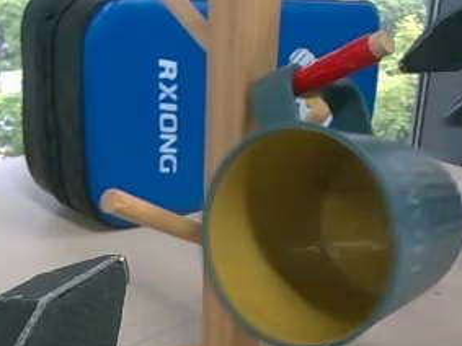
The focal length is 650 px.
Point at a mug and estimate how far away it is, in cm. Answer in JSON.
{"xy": [332, 226], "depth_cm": 29.1}
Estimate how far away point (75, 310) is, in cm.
8.2
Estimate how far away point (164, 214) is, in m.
0.280
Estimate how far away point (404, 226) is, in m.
0.218
